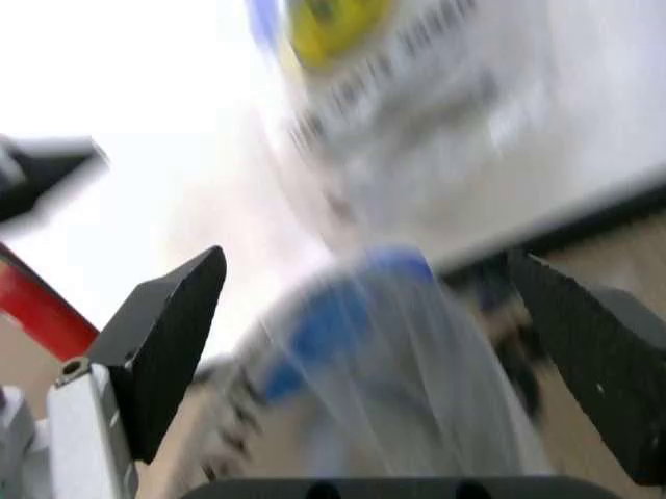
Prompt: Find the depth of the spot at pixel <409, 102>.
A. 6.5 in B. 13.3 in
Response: B. 13.3 in

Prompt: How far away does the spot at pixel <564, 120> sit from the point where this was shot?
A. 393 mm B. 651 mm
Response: A. 393 mm

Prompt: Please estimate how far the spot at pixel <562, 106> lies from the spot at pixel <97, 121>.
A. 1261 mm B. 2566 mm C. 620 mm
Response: C. 620 mm

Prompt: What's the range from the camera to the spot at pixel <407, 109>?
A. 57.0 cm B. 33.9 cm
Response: B. 33.9 cm

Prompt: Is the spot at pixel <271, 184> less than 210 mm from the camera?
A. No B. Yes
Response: A. No

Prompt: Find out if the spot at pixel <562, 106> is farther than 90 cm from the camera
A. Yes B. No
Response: B. No

